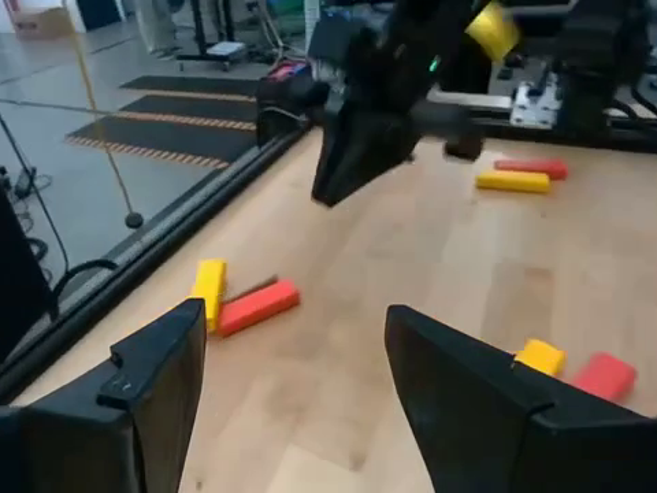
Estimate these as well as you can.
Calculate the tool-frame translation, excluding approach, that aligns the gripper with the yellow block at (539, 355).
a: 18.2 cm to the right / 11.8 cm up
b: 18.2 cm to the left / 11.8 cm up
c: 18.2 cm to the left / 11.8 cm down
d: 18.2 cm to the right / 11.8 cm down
d
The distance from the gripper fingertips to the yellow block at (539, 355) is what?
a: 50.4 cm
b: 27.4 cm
b
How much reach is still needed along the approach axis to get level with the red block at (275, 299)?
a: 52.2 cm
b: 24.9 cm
b
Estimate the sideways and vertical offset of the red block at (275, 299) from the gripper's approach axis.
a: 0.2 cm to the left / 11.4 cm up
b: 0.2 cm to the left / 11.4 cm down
b
